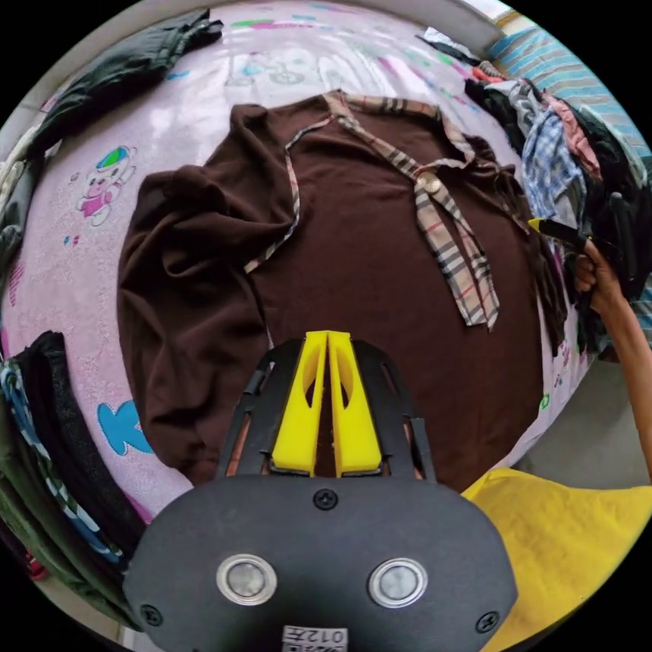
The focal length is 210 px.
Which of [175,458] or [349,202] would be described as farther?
[349,202]

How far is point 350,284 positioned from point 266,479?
0.707ft

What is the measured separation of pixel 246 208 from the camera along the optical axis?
0.659 feet

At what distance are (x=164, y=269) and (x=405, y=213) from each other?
0.299 metres

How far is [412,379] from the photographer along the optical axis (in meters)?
0.257

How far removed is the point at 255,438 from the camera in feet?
0.211

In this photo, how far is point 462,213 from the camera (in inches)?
10.78

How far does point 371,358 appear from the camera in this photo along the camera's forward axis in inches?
4.02

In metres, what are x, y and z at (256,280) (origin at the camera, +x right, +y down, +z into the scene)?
(-0.072, -0.049, 0.212)

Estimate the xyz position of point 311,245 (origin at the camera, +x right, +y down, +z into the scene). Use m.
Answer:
(-0.016, -0.090, 0.229)

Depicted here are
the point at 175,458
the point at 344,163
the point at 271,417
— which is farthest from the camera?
the point at 344,163

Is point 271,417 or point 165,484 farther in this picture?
point 165,484

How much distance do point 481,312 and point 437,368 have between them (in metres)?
0.116

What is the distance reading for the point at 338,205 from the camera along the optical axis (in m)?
0.235

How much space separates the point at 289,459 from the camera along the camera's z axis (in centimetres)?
6.0

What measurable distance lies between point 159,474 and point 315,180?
44.0 cm

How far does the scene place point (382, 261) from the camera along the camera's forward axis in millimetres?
247

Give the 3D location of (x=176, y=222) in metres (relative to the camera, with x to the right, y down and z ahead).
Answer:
(-0.149, -0.107, 0.169)

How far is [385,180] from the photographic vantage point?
0.247m

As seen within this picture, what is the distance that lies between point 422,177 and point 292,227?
20.9cm

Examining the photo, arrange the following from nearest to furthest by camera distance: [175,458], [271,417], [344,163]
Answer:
[271,417], [175,458], [344,163]

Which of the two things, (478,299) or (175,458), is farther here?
(478,299)

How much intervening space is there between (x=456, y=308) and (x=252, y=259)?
26.8 centimetres
